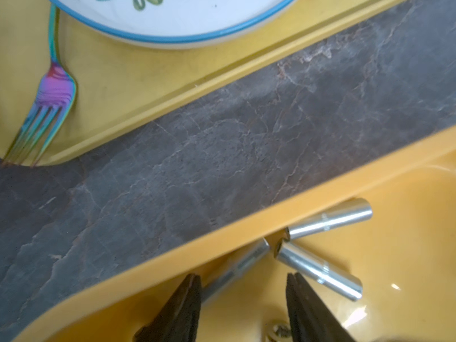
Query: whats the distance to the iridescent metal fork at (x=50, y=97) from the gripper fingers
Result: 14.9 cm
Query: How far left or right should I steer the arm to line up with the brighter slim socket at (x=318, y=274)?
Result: 3.9 cm right
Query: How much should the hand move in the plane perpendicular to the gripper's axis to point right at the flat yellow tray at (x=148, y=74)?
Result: 5.9 cm left, then 8.6 cm up
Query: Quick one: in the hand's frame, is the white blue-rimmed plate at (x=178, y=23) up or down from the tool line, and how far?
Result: 11.1 cm up
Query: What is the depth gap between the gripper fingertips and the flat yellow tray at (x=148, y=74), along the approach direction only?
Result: 7.0 cm
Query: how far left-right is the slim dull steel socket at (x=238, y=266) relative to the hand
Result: 0.2 cm left
